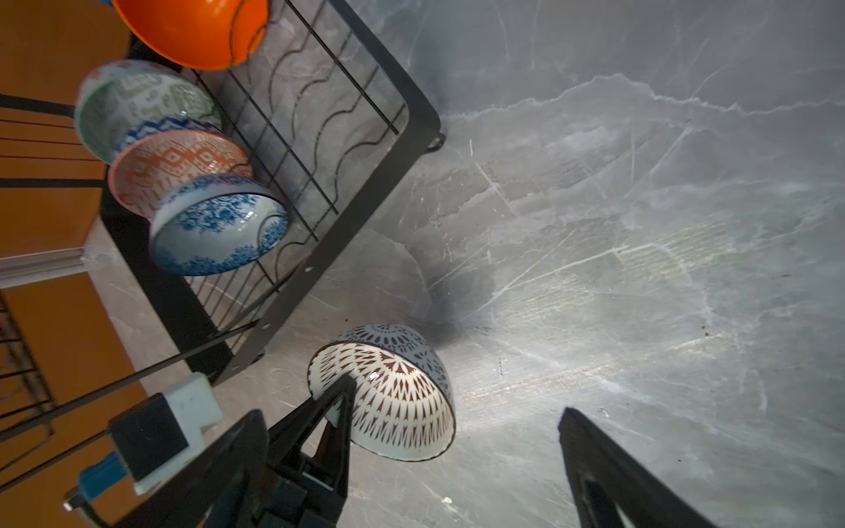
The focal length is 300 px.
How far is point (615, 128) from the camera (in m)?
0.193
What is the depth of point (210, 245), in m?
0.319
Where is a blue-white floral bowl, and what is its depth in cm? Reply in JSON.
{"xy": [221, 221], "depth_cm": 32.2}
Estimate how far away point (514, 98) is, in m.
0.215
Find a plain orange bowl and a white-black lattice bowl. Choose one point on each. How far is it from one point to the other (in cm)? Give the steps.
Plain orange bowl: pixel (186, 28), depth: about 26.6 cm
White-black lattice bowl: pixel (403, 415), depth: about 25.6 cm
Difference in the image plane: about 37.5 cm
Depth difference = 26.6 - 25.6 = 1.0 cm
Straight-line distance = sqrt(difference in the image plane^2 + depth difference^2) = sqrt(37.5^2 + 1.0^2) = 37.5 cm
